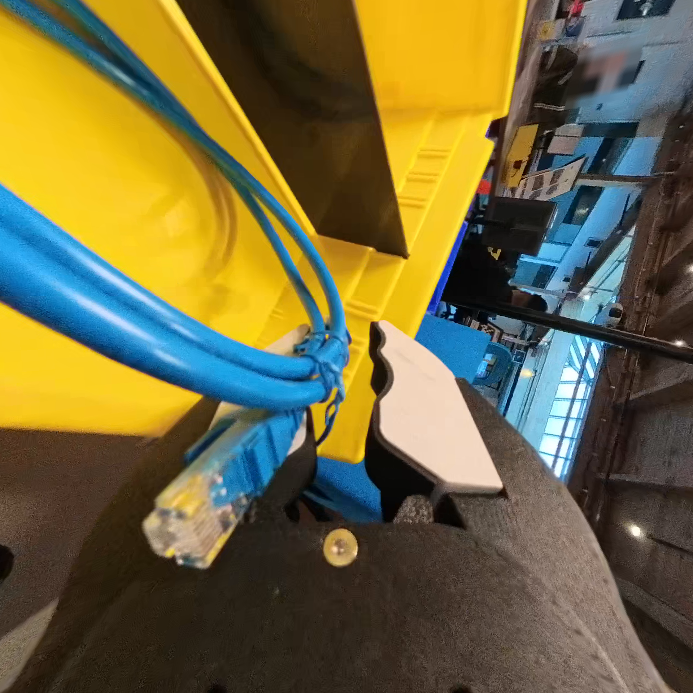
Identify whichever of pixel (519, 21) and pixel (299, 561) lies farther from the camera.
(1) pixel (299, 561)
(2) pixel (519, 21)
(2)

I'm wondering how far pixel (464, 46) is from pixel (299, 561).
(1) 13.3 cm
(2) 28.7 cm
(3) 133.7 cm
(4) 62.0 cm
(2)

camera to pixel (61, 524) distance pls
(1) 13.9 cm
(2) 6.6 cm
(1)

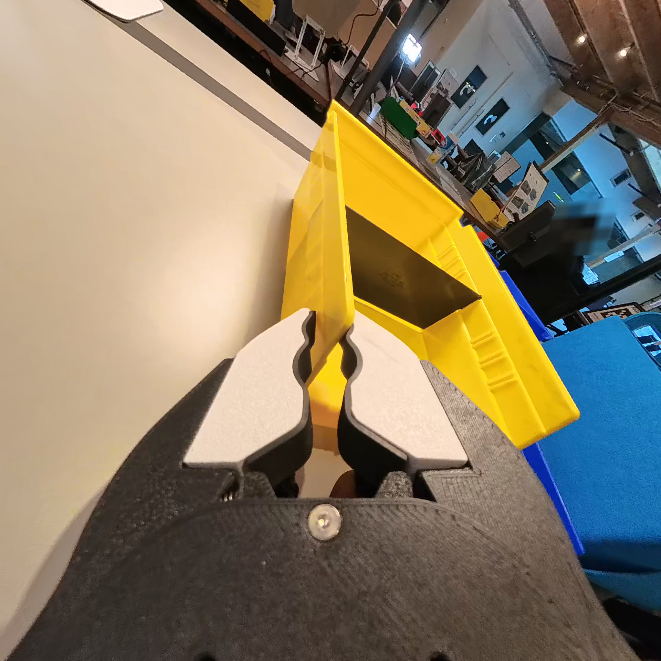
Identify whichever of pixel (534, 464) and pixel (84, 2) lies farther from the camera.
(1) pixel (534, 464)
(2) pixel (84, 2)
(1)

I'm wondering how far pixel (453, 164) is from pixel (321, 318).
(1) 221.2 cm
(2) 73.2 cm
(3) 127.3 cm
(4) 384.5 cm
(4)

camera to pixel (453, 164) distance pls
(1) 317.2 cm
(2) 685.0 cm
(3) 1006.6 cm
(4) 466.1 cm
(1)

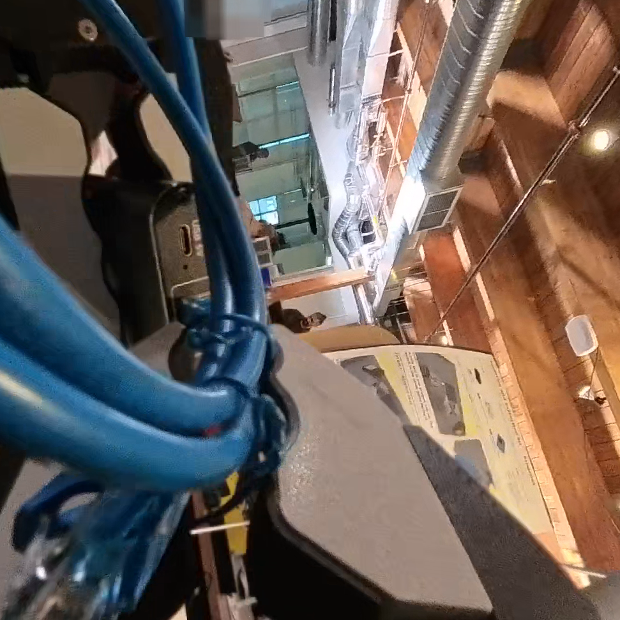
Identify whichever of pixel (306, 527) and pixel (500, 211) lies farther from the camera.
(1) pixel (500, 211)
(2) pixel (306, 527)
(1)

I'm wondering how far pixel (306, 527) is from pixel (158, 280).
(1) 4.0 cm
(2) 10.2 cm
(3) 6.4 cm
(2)

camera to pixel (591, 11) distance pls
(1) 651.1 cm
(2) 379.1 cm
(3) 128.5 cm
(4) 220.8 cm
(2)

